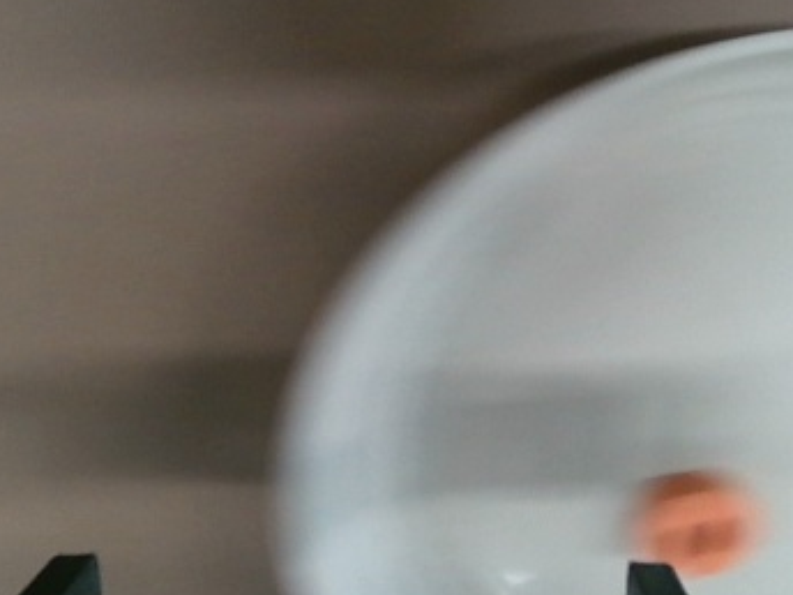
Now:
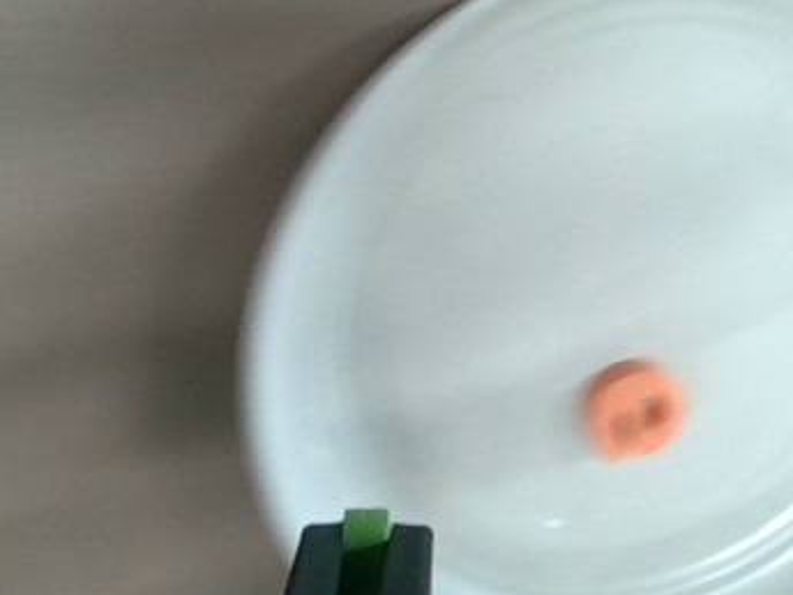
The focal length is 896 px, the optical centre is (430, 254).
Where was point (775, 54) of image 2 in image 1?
out of view
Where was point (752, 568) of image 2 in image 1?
out of view
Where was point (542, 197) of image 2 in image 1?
[694, 277]
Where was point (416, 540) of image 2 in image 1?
on the gripper
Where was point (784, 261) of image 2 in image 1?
out of view
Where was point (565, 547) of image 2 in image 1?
out of view
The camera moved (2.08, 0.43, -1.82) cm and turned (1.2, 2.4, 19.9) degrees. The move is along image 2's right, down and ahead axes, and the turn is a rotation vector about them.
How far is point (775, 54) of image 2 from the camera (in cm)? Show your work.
Match in image 1: out of view, so can't triangulate
Estimated depth ≈ 20.7 cm
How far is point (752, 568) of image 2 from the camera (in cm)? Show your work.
Match in image 1: out of view, so can't triangulate
Estimated depth ≈ 25.1 cm
